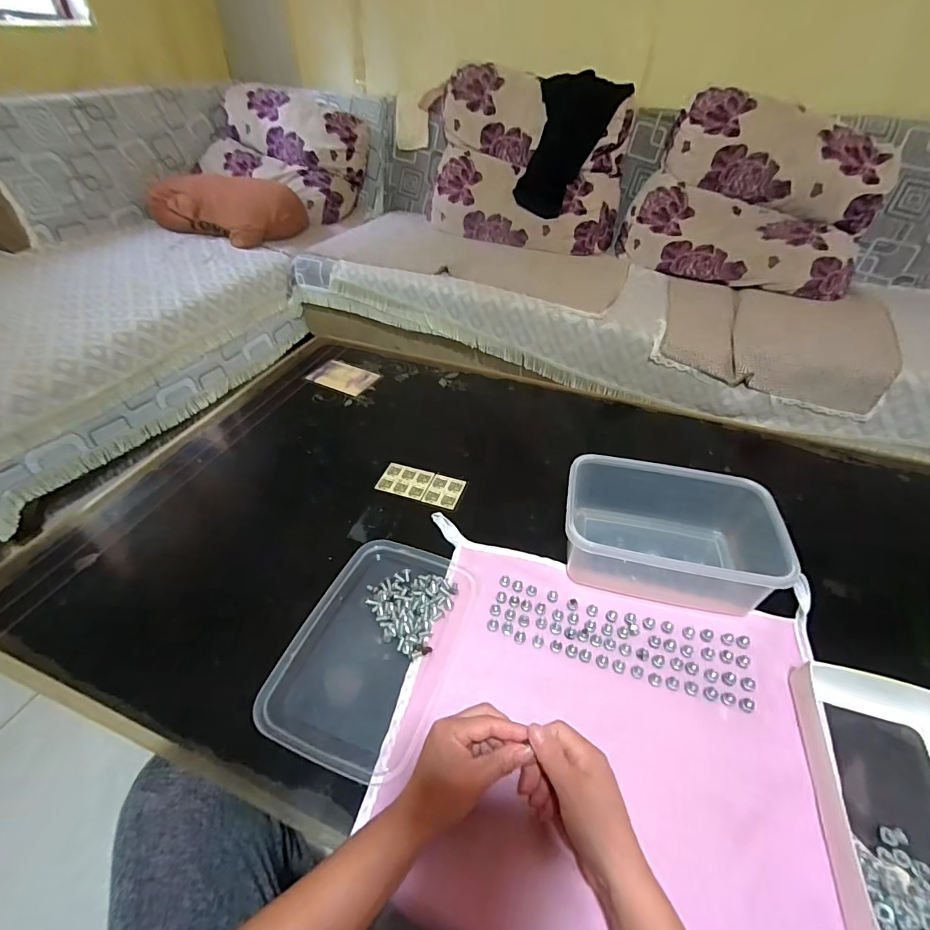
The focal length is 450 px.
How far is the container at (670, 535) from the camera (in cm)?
56.8
